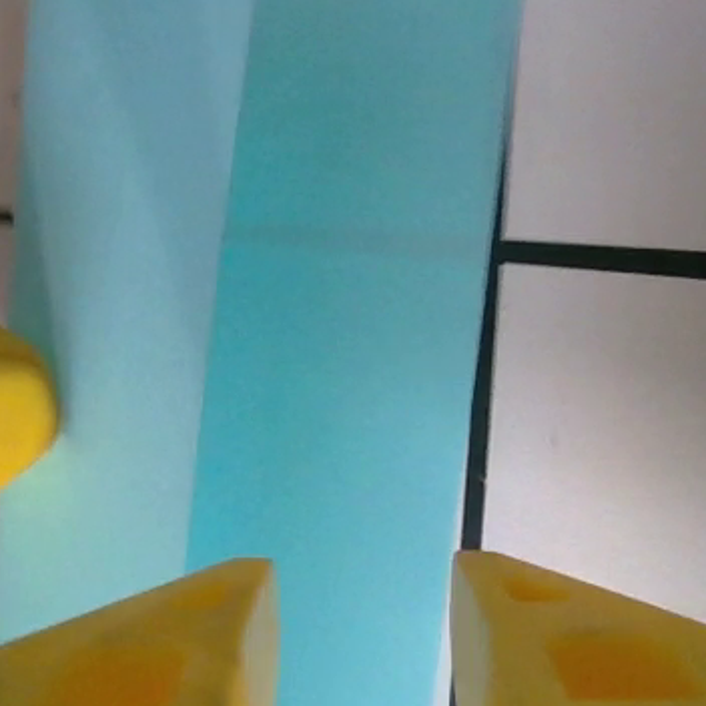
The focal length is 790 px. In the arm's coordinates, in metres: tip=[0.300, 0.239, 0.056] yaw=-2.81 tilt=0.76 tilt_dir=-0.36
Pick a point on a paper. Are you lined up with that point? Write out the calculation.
Paper: pixel (345, 317)
Where the gripper would land, going straight down: (528, 509)
Error right in the image ≈ -0.036 m
Error up in the image ≈ 0.031 m
Image right, in the arm's axes = (cos(yaw), sin(yaw)) = (cos(-2.81), sin(-2.81)) = (-0.946, -0.326)
Image up, in the arm's axes = (-sin(yaw), cos(yaw)) = (0.326, -0.946)
Move = error right × image right + error up × image up = -0.036 × (-0.946, -0.326) + 0.031 × (0.326, -0.946) = (0.044, -0.018) m
Goal = tip + move = (0.300, 0.239) + (0.044, -0.018) = (0.344, 0.221) m
Length of the move = √(0.044² + (-0.018)²) = 0.048 m
Lined up (within 0.02 m)? 0.048 ≥ 0.02, so no
